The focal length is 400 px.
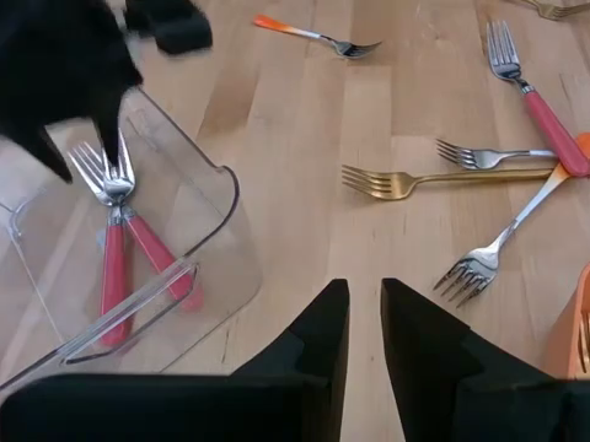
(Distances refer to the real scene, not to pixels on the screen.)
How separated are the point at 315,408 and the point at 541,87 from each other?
1.377ft

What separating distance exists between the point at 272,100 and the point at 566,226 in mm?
289

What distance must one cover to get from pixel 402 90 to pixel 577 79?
0.165 m

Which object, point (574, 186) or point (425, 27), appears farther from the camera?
point (425, 27)

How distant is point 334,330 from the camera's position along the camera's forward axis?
0.238 feet

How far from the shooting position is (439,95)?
1.232 ft

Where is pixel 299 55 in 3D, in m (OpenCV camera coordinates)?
(0.005, -0.182, 0.439)

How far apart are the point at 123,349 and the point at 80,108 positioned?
0.618 feet

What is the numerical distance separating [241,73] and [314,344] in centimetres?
41.9

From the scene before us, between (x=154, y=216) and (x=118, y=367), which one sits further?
(x=154, y=216)

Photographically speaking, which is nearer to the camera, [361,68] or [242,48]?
[361,68]

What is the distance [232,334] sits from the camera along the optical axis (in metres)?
0.286

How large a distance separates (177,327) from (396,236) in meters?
0.177

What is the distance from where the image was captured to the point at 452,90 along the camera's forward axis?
14.79 inches

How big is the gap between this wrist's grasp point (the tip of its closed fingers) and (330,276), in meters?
0.189

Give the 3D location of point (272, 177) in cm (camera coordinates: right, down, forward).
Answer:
(-1.9, -3.9, 35.6)

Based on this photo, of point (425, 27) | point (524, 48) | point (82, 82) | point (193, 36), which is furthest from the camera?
point (425, 27)

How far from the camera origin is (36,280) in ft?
1.111

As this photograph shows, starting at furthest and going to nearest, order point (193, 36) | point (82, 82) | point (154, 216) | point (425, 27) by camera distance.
1. point (425, 27)
2. point (154, 216)
3. point (193, 36)
4. point (82, 82)

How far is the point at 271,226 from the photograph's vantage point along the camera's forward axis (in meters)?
0.329

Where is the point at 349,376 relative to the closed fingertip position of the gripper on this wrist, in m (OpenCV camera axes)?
(0.017, 0.081, 0.148)

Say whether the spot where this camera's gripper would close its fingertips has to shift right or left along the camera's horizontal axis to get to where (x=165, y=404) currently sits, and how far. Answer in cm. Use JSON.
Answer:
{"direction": "left", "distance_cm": 3.0}

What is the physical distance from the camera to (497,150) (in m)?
0.330

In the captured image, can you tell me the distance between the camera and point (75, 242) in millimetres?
353

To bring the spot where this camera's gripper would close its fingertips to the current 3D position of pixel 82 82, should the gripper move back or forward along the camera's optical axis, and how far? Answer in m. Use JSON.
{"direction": "forward", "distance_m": 0.056}

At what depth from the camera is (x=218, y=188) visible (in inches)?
14.14

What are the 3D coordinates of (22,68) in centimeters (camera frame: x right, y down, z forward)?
(-10.0, -5.6, 15.4)
